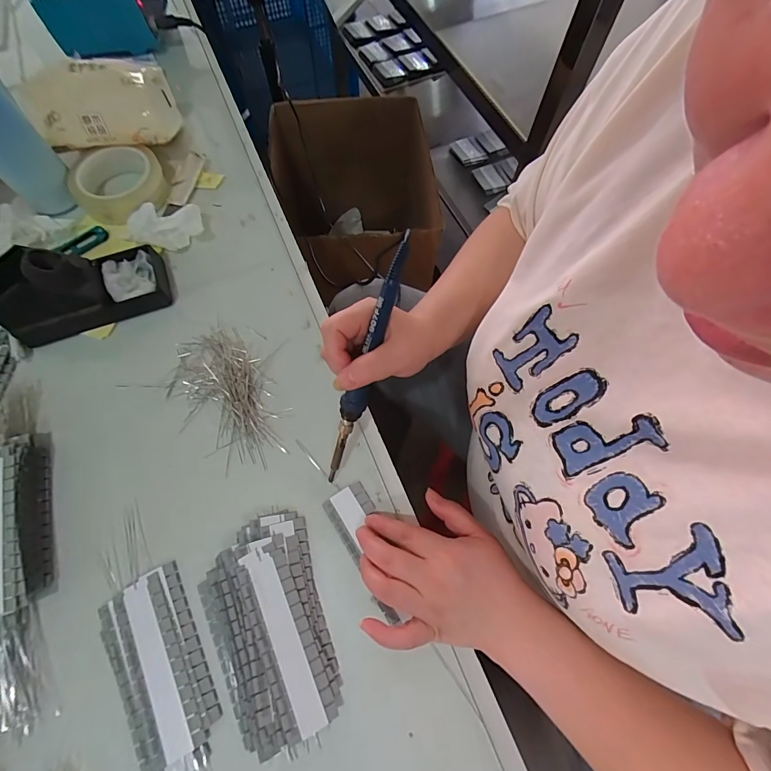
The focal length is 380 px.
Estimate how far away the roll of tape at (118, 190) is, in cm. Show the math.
Edge pixels: (67, 184), (168, 185)
Actual size across the view ≈ 12.7 cm
Size in pixels = √((168 - 67)² + (185 - 184)²) = 101 px
Depth = focal length × actual size / size in pixels = 380 × 12.7 / 101 = 47.8 cm
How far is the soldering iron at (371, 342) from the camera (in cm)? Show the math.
Edge pixels: (404, 233), (330, 482)
Actual size across the view ≈ 21.3 cm
Size in pixels = √((404 - 330)² + (482 - 233)²) = 260 px
Depth = focal length × actual size / size in pixels = 380 × 21.3 / 260 = 31.1 cm
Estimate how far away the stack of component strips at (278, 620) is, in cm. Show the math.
Edge pixels: (243, 526), (295, 754)
Actual size across the view ≈ 19.1 cm
Size in pixels = √((295 - 243)² + (754 - 526)²) = 234 px
Depth = focal length × actual size / size in pixels = 380 × 19.1 / 234 = 31.0 cm
